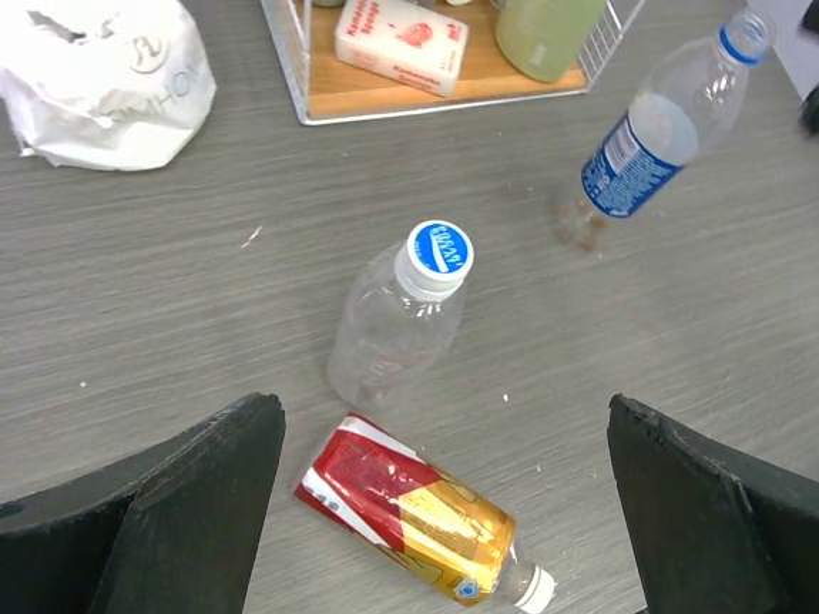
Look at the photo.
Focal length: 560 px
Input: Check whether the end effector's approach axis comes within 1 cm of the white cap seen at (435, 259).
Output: No.
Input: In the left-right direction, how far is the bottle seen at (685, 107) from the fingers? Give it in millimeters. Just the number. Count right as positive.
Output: 158
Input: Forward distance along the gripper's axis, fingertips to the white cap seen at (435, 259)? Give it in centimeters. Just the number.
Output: 9.7
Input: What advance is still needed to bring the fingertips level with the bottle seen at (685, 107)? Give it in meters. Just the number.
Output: 0.275
